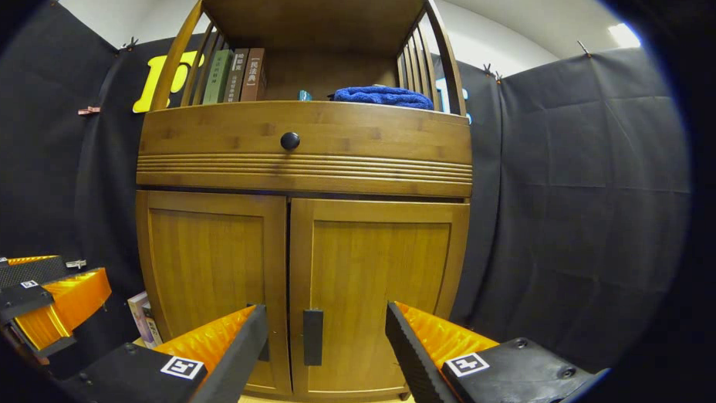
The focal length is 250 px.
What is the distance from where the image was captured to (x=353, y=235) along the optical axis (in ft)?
1.13

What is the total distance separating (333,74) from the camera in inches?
28.23

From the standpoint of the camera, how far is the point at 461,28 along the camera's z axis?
3.412ft

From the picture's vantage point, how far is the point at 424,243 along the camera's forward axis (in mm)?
360

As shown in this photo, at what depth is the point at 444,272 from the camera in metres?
0.36

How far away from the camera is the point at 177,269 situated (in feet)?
1.01

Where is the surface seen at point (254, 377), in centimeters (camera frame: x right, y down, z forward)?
(-19.0, 41.4, 34.9)

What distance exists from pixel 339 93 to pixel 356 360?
560 mm

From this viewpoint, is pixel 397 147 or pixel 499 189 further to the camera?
pixel 499 189

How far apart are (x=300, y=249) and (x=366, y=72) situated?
71.2 cm

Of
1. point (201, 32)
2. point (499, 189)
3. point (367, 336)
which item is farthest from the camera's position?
point (499, 189)

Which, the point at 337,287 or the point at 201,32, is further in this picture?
the point at 201,32

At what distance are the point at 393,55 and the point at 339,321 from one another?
0.89 meters

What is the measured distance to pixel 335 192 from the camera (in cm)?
34.1

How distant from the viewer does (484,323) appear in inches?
39.56

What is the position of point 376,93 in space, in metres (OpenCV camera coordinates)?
(0.041, -0.236, 0.436)

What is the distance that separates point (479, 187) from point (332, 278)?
36.78 inches

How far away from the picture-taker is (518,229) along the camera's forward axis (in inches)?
37.62

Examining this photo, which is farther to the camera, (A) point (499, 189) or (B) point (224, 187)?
(A) point (499, 189)

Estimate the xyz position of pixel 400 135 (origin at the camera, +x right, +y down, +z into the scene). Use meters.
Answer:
(0.065, -0.109, 0.350)

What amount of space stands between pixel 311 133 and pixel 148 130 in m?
0.28

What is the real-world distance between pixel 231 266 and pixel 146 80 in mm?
918

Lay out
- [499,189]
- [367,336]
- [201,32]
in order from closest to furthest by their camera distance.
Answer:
[367,336]
[201,32]
[499,189]
